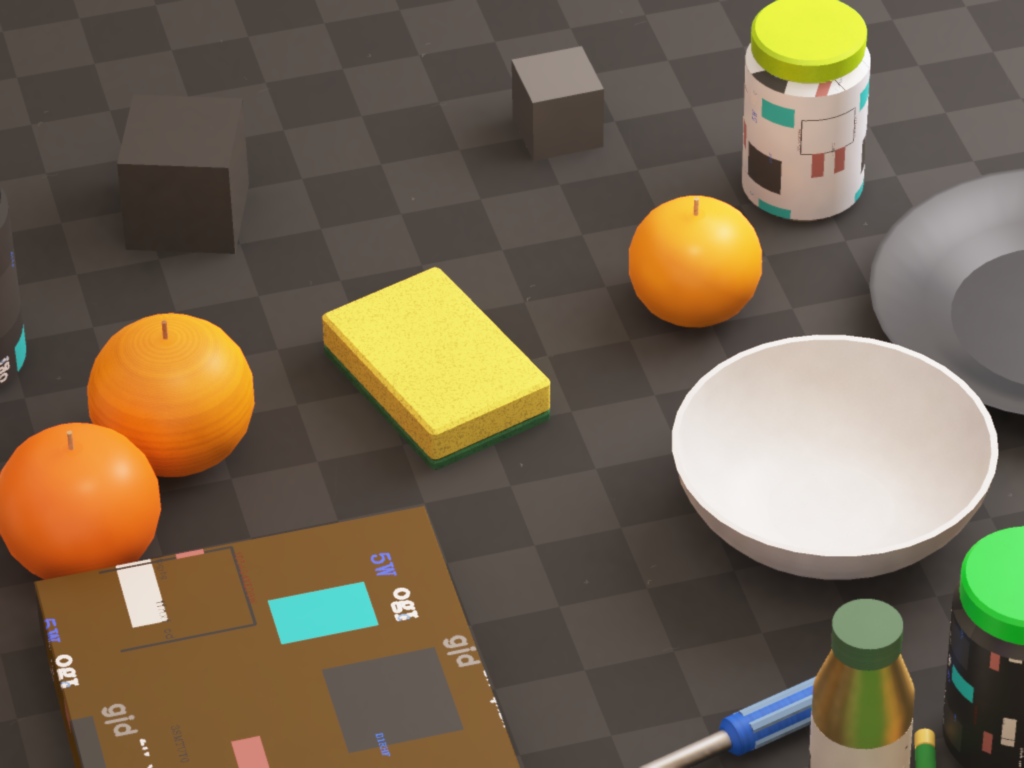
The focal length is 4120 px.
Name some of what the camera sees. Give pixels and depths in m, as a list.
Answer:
- sponge (436, 368): 2.029 m
- cube (557, 103): 2.170 m

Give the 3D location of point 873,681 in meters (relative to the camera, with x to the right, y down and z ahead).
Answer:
(0.153, 0.126, 1.746)

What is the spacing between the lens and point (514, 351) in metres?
2.038

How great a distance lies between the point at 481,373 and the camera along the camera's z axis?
6.647ft

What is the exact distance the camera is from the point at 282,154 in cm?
219.8

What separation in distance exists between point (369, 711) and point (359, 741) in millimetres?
19

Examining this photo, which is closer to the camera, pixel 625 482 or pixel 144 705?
pixel 144 705

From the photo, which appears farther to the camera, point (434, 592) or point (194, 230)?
point (194, 230)

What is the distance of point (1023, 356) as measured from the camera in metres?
2.063

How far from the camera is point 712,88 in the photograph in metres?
2.235

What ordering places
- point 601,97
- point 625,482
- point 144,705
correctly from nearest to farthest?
point 144,705
point 625,482
point 601,97

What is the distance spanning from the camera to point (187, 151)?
210.9 cm

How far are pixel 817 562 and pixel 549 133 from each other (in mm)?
373

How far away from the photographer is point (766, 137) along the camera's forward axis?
2.116 metres

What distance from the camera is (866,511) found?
1982 millimetres

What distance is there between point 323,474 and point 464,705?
8.02 inches

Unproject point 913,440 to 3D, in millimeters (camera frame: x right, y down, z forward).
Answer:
(195, 27, 2003)

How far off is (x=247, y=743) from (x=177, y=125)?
1.369ft
